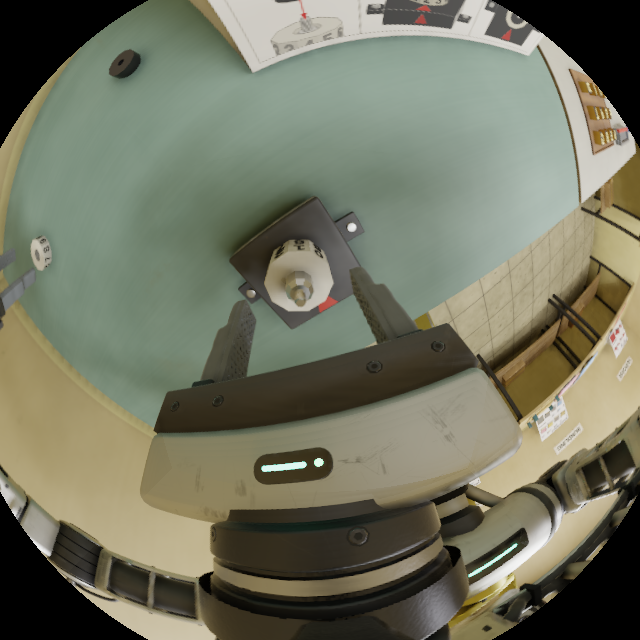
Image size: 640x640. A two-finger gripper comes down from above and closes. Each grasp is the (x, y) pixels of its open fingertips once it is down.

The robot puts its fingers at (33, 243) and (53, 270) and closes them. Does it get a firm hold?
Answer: Yes

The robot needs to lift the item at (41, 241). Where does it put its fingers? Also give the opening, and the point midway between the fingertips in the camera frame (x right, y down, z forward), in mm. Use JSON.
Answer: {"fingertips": [[38, 230], [49, 272]], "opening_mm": 75, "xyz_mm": [-436, -108, 123]}

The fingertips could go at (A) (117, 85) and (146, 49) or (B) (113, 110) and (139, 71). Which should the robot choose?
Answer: A

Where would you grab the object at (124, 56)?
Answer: [[112, 86], [145, 46]]

